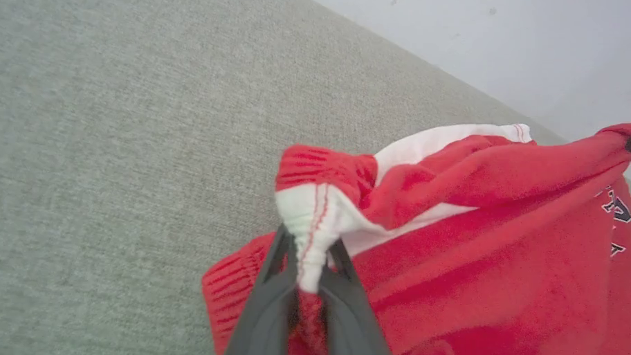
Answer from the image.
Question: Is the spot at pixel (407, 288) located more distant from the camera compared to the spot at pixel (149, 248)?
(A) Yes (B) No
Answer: (A) Yes

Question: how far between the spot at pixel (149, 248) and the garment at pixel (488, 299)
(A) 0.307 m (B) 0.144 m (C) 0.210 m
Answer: (B) 0.144 m

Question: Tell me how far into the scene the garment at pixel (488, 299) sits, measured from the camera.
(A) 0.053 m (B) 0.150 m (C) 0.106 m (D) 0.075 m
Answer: (B) 0.150 m

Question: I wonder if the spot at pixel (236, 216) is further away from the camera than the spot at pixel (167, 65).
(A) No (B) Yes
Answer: (A) No

